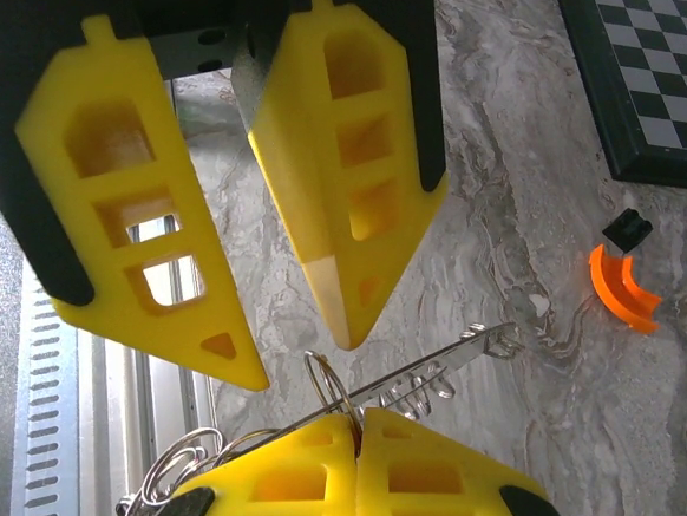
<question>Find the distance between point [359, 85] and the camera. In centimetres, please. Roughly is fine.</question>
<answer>Around 8 cm.</answer>
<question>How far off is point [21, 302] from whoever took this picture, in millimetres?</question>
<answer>Approximately 356 mm.</answer>
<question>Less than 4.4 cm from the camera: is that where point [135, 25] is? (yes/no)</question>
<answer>No</answer>
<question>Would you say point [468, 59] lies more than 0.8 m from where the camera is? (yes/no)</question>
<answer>No</answer>
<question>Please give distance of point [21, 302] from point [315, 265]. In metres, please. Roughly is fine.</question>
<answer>My estimate is 0.36 m.</answer>
